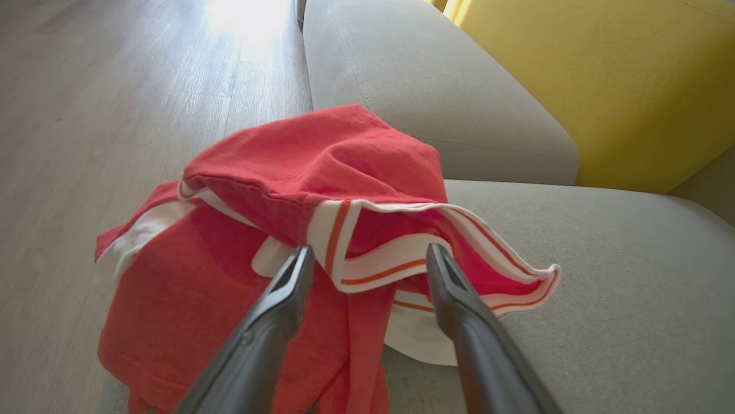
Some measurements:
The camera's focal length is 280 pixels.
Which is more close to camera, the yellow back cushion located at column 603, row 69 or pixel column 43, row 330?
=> pixel column 43, row 330
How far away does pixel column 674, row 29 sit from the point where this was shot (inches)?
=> 20.4 inches
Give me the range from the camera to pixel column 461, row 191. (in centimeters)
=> 38.6 centimeters
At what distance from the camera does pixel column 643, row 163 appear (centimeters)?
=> 59.3 centimeters
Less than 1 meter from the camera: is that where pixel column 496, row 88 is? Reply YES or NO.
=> YES
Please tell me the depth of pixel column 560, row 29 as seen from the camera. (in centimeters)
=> 73.4 centimeters
